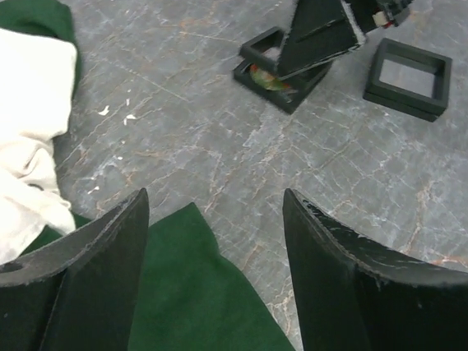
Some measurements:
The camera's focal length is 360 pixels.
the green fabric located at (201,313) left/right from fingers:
10 millimeters left
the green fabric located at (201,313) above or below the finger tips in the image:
below
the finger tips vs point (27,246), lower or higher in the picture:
higher
